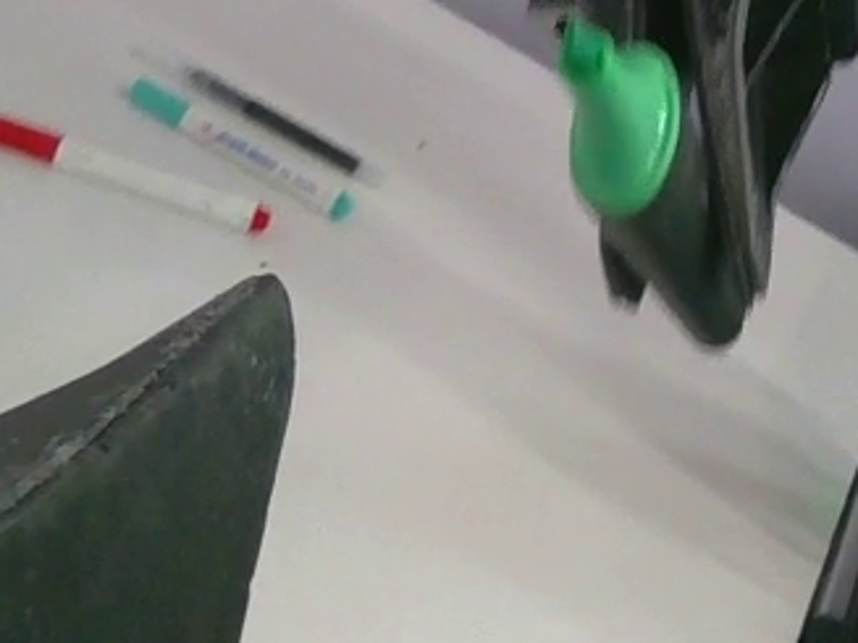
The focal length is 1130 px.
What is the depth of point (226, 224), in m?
0.49
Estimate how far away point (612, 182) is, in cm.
16.2
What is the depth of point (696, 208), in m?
0.18
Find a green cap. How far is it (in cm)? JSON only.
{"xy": [625, 80], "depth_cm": 15.6}
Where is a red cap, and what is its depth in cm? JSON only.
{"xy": [22, 137], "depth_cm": 47.5}
